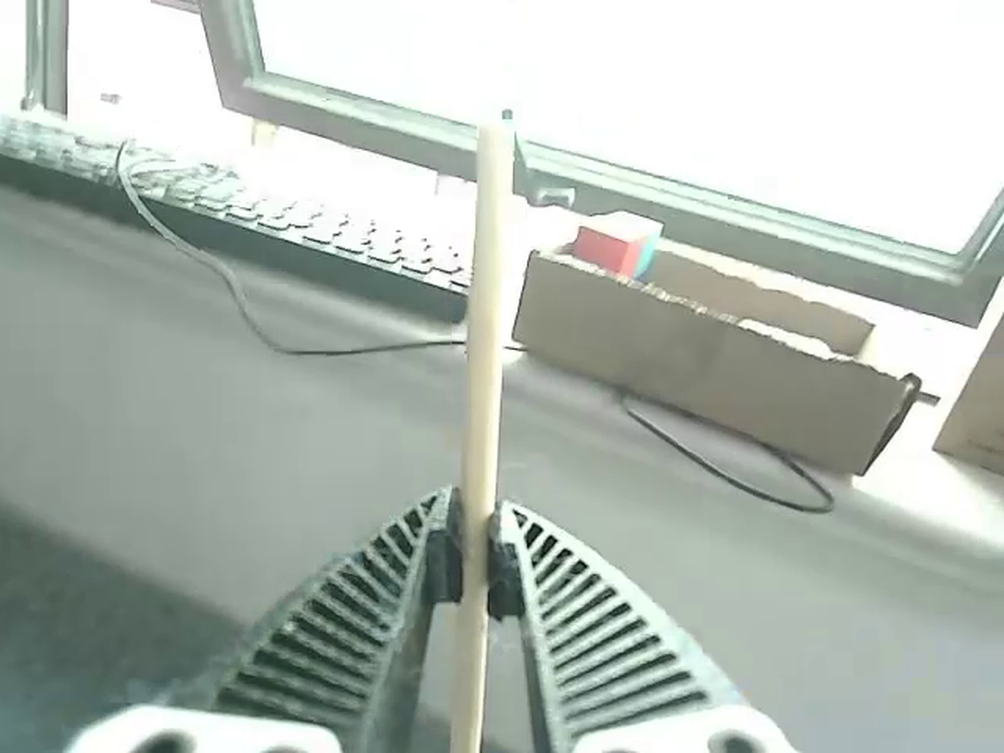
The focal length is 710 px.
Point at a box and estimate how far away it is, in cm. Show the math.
Location: (772, 383)
Edges: (527, 272), (904, 416)
Size in pixels = √((904 - 527)² + (416 - 272)²) = 404 px
Actual size ≈ 18.2 cm
Distance from the camera = focal length · actual size / size in pixels = 710 · 18.2 / 404 = 32.0 cm
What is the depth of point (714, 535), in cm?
38.4
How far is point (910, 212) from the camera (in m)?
0.640
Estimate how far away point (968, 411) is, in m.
0.370
